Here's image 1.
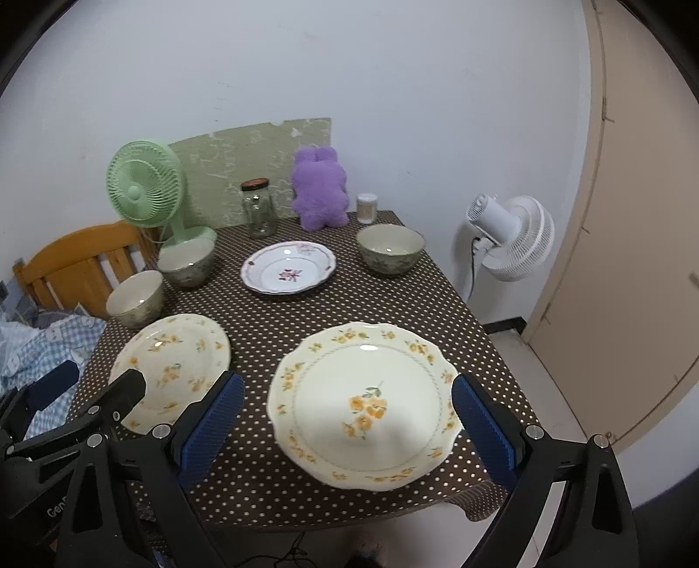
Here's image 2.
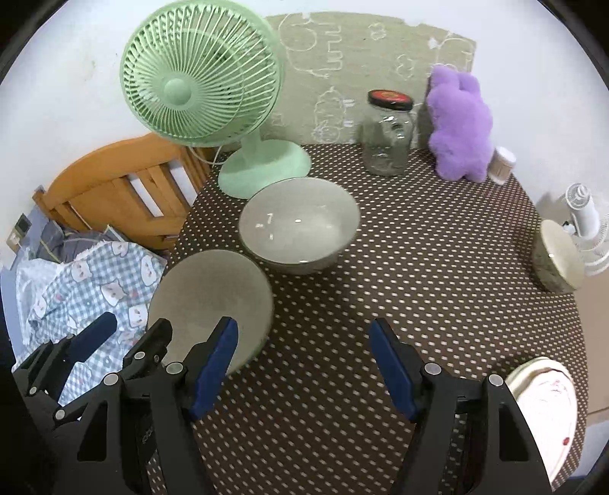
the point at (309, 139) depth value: 18 inches
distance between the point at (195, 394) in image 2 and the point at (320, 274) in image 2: 9 inches
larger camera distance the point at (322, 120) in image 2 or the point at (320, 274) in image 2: The point at (322, 120) in image 2
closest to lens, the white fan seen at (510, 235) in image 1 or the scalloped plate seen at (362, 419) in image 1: The scalloped plate
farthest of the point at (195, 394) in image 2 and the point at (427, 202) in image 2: The point at (427, 202) in image 2
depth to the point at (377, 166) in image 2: 14 inches
